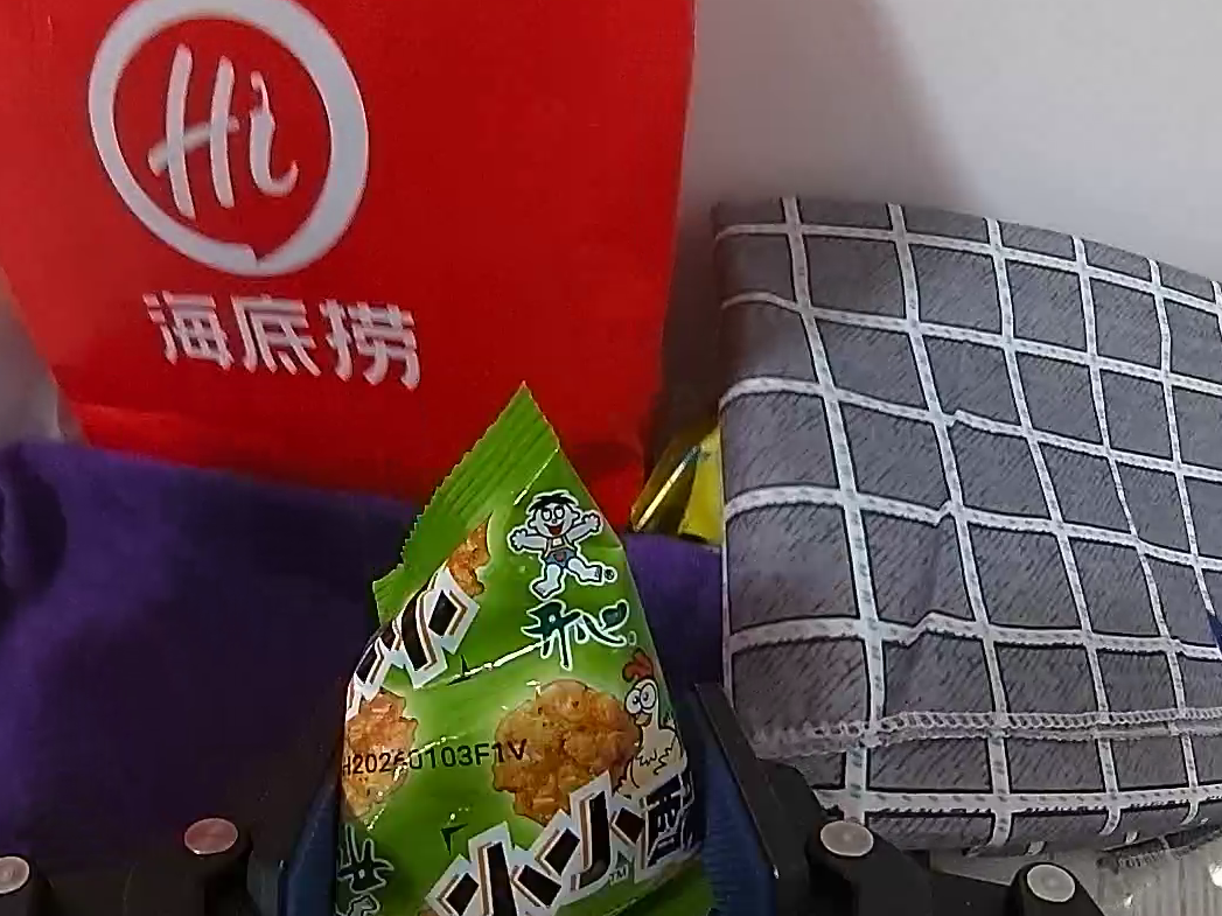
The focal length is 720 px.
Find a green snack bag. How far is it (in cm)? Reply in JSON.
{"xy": [517, 788], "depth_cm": 8.6}
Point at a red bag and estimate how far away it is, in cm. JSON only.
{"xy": [304, 34], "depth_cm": 12.7}
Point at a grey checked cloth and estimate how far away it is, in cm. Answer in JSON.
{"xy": [1042, 550], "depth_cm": 18.2}
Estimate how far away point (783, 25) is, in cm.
21.2
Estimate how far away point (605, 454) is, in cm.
21.6
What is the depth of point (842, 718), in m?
0.155
